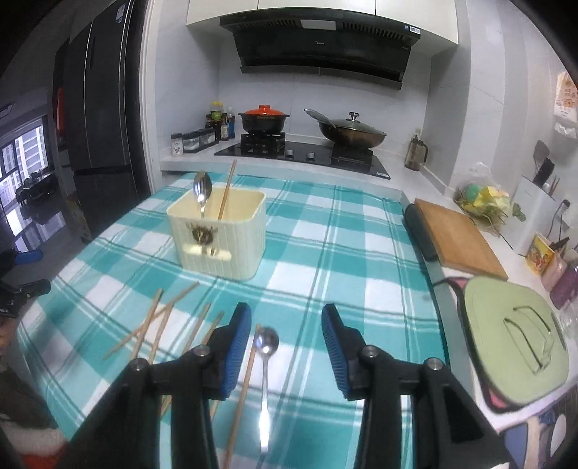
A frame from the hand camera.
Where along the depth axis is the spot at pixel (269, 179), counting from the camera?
About 79.6 cm.

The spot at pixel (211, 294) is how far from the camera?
About 36.5 cm.

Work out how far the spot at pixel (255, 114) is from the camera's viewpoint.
About 86.8 cm.

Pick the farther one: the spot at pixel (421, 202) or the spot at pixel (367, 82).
The spot at pixel (367, 82).

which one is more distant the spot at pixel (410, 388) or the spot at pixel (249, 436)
The spot at pixel (249, 436).

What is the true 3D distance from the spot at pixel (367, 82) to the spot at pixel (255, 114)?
About 67.0 cm.

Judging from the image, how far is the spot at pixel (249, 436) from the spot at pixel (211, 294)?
About 24.2 cm.

